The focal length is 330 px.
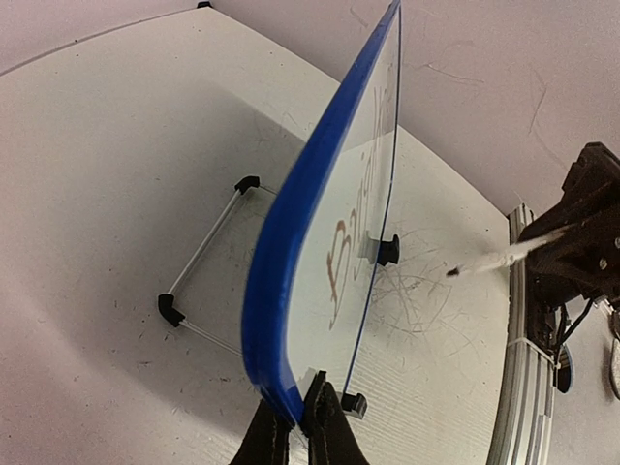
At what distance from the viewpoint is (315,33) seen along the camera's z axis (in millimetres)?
517

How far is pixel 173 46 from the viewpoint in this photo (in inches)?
16.09

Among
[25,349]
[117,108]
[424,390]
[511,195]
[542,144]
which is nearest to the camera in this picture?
[25,349]

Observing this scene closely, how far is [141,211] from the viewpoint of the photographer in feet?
0.837

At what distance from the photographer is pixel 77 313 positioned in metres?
0.190

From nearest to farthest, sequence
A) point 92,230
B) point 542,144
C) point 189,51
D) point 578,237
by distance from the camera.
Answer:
point 578,237 < point 92,230 < point 189,51 < point 542,144

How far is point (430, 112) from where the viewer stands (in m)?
0.514

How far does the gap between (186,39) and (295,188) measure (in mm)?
510

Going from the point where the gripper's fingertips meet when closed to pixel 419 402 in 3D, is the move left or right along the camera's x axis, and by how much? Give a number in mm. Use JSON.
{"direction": "right", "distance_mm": 107}

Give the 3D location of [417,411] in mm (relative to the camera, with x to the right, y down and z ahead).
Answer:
(103, 165, 252)

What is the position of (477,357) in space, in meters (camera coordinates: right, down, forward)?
(0.197, 0.147, 0.314)

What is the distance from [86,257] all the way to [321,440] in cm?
22.7

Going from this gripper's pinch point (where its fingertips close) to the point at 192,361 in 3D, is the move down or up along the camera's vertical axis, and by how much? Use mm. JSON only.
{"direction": "down", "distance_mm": 43}

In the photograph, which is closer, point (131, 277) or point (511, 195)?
point (131, 277)

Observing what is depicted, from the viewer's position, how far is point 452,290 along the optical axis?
35.6 cm

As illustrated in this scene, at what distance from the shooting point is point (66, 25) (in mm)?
327

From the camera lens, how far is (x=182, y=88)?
0.362 meters

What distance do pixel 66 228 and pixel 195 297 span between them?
121mm

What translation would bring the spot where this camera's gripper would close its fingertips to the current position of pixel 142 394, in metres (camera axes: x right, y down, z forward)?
(-0.105, 0.059, 0.088)

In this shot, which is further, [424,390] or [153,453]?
[424,390]

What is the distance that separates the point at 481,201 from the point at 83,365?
1.921 feet

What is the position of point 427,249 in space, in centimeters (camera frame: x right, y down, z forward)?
(15.1, 2.7, 37.6)

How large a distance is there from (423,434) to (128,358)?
9.90 inches

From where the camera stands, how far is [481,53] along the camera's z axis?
416mm

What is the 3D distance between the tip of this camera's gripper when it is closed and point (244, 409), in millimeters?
140

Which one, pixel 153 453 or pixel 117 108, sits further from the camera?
pixel 117 108

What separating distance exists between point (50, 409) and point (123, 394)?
0.054 m
